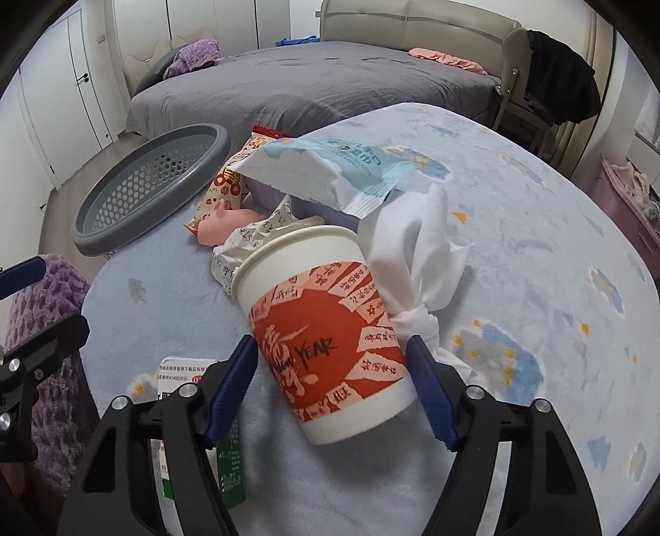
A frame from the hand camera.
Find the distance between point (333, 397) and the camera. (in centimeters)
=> Approximately 8cm
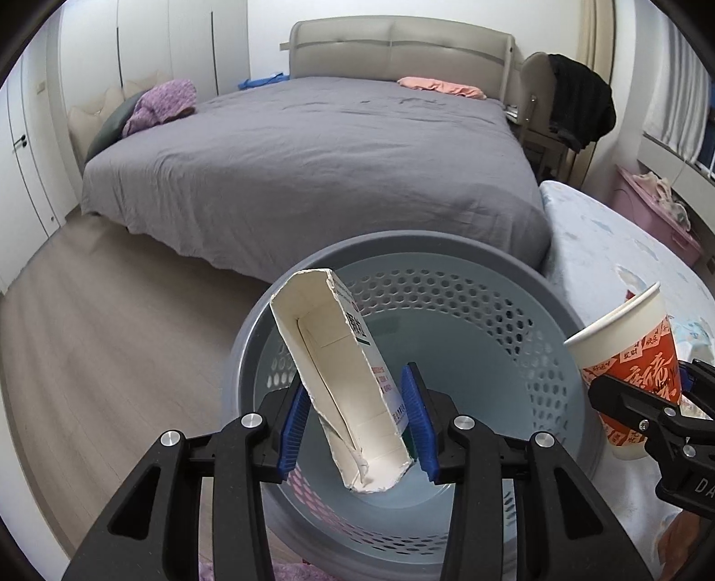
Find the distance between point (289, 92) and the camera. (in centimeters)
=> Approximately 113cm
